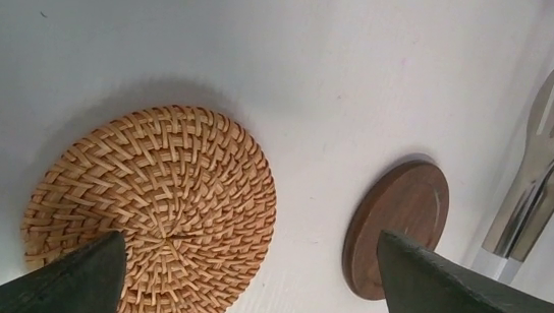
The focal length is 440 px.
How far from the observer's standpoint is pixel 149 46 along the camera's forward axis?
141 mm

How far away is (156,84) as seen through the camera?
0.146m

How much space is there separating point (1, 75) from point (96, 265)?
5.8 cm

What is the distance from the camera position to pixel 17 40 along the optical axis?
0.117 metres

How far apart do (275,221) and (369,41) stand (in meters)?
0.091

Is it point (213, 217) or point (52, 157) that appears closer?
point (52, 157)

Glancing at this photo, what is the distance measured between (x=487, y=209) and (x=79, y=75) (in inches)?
12.26

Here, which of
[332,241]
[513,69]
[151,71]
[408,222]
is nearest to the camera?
[151,71]

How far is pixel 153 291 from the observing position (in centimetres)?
16.1

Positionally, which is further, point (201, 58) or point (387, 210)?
point (387, 210)

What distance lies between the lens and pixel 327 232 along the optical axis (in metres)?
0.226

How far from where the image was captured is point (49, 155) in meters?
0.130

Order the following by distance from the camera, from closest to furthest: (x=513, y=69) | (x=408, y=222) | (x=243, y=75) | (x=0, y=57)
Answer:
(x=0, y=57), (x=243, y=75), (x=408, y=222), (x=513, y=69)

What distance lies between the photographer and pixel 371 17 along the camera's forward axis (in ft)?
0.655

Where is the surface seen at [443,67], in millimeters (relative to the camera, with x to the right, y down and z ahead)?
(90, -48, 246)

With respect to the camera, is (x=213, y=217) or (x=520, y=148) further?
(x=520, y=148)

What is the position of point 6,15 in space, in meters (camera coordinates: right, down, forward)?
(-0.072, -0.037, 0.114)

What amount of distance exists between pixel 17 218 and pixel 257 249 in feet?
0.311

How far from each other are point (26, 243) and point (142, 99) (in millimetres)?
58

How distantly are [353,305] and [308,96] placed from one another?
0.143 meters

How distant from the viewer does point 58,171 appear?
129 millimetres

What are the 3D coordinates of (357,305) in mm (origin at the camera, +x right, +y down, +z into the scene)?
(50, 93, 269)

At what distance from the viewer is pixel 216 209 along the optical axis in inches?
6.58
